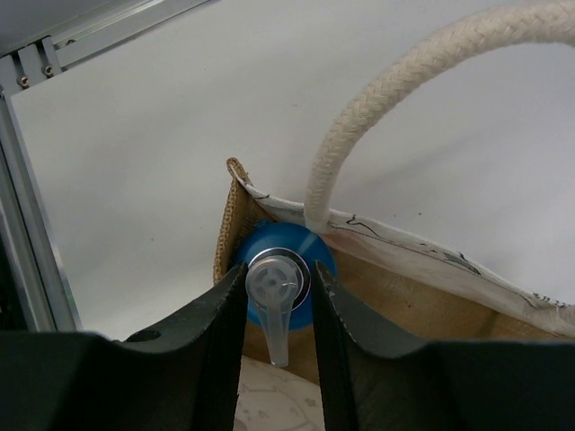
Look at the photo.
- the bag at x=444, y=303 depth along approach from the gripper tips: 5.2 cm
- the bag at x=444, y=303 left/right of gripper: right
